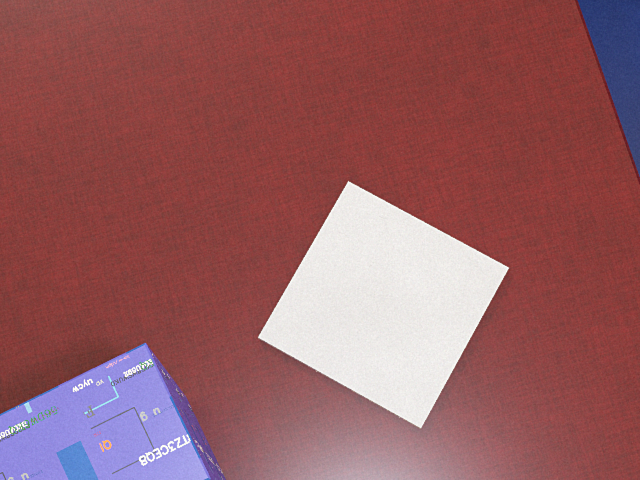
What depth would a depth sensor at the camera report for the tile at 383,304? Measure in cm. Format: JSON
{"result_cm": 78.7}

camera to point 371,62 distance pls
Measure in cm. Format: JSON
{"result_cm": 82.1}

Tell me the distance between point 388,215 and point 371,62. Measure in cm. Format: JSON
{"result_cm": 8.5}

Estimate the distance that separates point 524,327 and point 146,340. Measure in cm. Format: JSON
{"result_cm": 19.2}

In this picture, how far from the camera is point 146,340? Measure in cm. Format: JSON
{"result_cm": 78.9}

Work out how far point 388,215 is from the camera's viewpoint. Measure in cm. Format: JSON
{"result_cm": 79.7}

